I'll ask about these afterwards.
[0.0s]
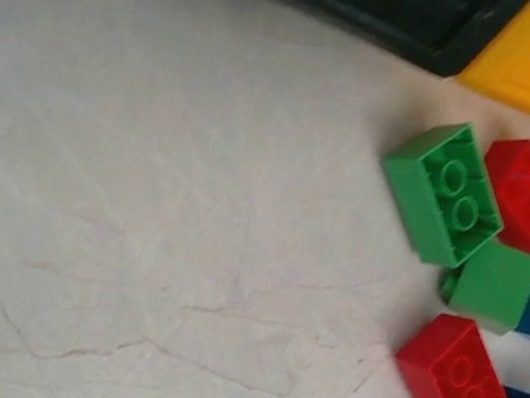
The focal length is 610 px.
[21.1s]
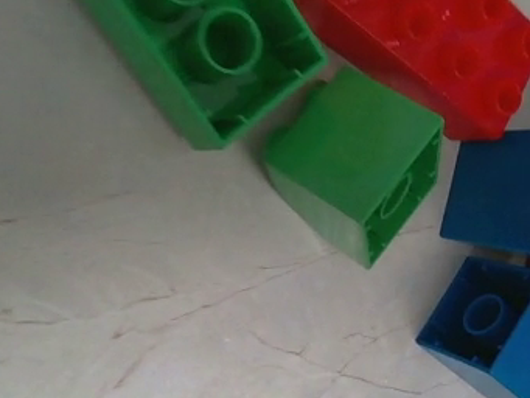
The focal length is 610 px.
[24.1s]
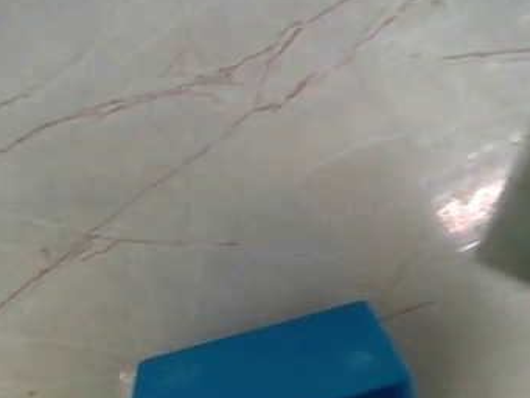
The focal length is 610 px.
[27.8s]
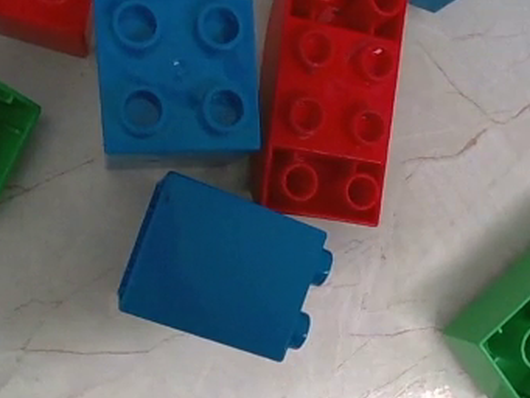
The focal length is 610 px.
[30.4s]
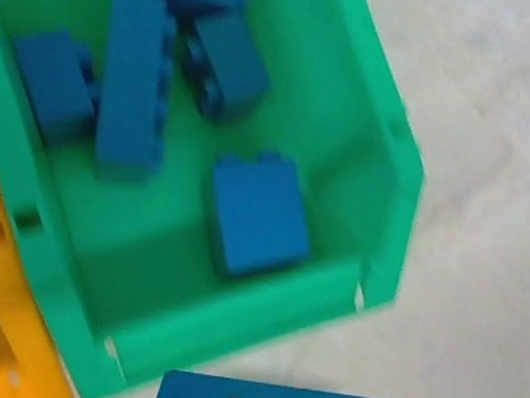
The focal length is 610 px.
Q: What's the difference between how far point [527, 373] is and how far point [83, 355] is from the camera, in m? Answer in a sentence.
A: Depth difference is 0.087 m.
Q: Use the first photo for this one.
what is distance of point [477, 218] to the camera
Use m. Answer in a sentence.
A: Its depth is about 0.254 m.
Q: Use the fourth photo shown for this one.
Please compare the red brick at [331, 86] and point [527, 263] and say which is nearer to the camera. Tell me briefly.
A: The red brick at [331, 86], it seems.
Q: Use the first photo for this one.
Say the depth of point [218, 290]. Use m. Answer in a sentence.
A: Point [218, 290] sits about 0.210 m away.
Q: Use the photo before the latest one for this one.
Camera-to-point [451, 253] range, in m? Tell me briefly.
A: Somewhere near 0.182 m.
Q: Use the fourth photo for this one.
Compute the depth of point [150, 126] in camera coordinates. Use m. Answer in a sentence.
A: I'd estimate 0.120 m.
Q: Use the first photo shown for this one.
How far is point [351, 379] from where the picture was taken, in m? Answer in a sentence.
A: Point [351, 379] sits about 0.241 m away.
